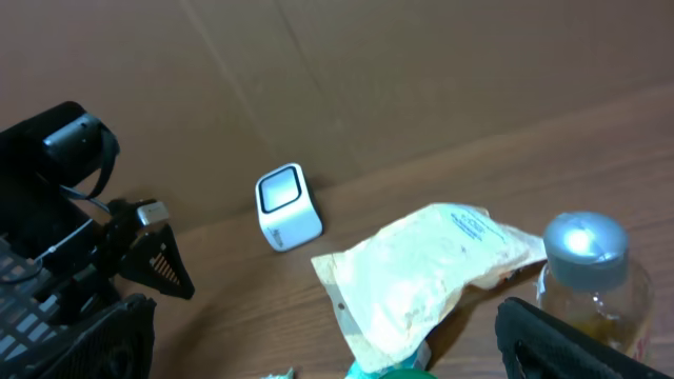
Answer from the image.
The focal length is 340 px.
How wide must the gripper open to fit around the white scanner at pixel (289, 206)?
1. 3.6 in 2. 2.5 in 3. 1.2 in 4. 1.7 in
1
